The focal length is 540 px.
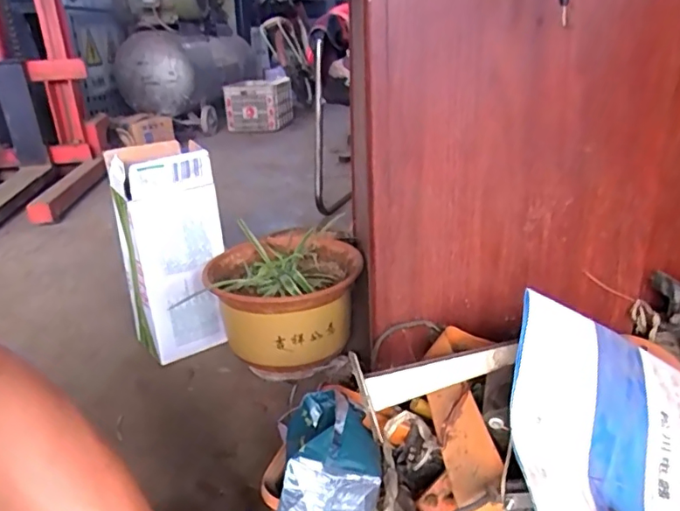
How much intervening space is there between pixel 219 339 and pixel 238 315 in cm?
21.1

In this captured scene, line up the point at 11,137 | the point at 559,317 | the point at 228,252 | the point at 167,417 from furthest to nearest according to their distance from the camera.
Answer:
the point at 11,137 → the point at 228,252 → the point at 167,417 → the point at 559,317

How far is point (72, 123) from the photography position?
233.7 cm

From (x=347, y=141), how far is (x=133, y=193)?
75.78 inches

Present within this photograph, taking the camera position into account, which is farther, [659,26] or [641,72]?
[641,72]

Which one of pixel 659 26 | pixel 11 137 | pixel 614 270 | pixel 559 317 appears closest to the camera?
pixel 559 317

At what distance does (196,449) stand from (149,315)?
0.907ft

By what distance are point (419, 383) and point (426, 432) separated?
0.133 metres

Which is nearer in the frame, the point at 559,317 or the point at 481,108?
the point at 559,317

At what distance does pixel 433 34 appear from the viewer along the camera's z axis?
539 millimetres

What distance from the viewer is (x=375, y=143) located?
2.013ft

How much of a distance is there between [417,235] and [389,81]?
0.656ft

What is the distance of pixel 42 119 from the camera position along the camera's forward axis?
2299 millimetres

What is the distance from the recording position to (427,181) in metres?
0.645

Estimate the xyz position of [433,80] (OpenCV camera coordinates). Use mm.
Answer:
(98, -185, 568)

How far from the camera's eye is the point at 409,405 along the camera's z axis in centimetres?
67.8

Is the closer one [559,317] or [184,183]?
[559,317]

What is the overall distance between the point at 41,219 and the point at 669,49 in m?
1.783

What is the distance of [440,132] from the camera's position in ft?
2.000

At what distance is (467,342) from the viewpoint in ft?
2.065

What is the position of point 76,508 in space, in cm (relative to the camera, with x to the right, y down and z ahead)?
(-16.7, 16.1, 34.2)

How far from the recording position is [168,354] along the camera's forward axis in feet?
3.324

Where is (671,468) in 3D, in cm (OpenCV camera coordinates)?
(32.9, 21.1, 53.4)
